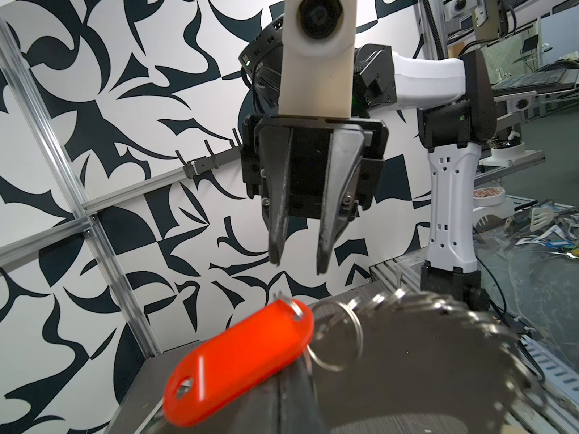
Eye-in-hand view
Operator: which is nearer, point (197,110) or point (381,52)
Robot: point (381,52)
Operator: which is nearer, point (274,26) or point (440,144)
Robot: point (274,26)
Operator: Give me the depth of point (165,186). Use inches.
Robot: I'd estimate 25.9 inches.
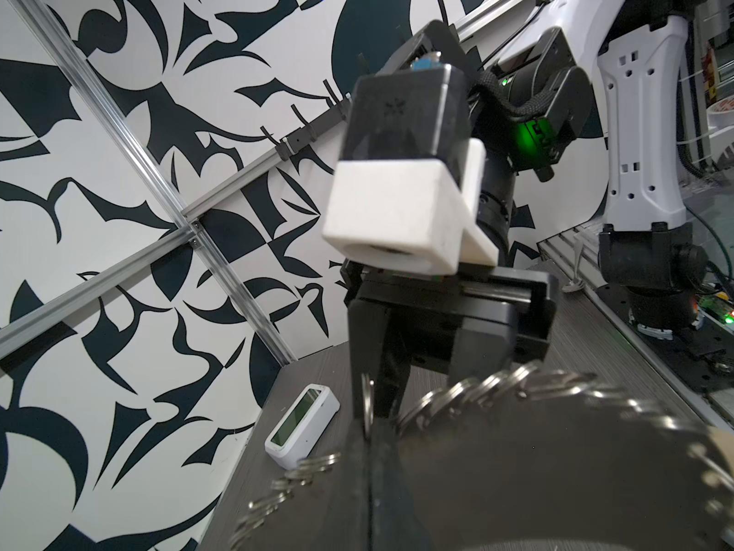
Operator: which is nearer, point (378,340) or point (186,475)
Robot: point (378,340)
Operator: which is nearer, point (42,244) or point (316,513)
Robot: point (316,513)
Operator: Give me the depth of point (626,230). Use inches.
Robot: I'd estimate 13.9 inches.
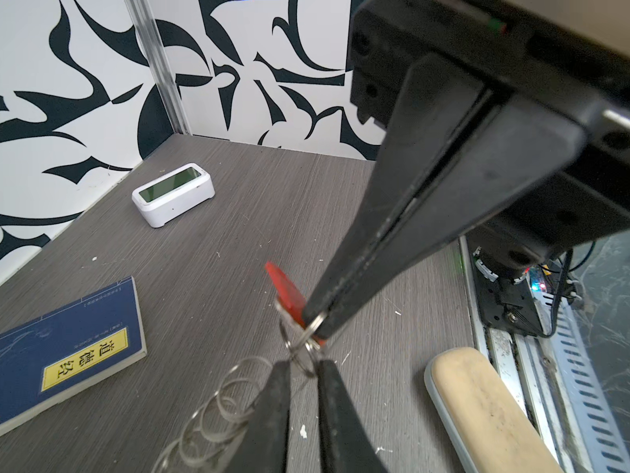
Operator: Give me the depth of point (445,151). Use inches.
Robot: I'd estimate 2.8 inches.
